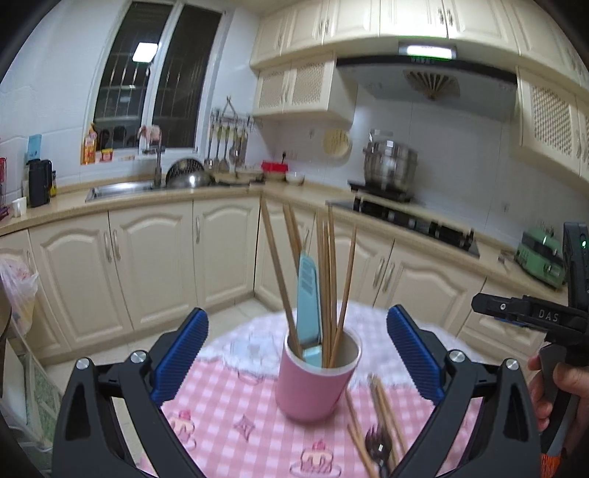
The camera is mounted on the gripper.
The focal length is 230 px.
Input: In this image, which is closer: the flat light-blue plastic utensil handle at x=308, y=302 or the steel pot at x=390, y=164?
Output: The flat light-blue plastic utensil handle sits closer.
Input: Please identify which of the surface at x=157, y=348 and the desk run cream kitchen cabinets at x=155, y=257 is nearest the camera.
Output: The surface at x=157, y=348.
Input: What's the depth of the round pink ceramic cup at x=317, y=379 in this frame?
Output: The round pink ceramic cup at x=317, y=379 sits about 7.1 inches away.
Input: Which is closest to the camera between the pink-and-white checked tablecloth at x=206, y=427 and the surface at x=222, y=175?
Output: The pink-and-white checked tablecloth at x=206, y=427, I think.
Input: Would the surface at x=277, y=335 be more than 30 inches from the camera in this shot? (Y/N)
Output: N
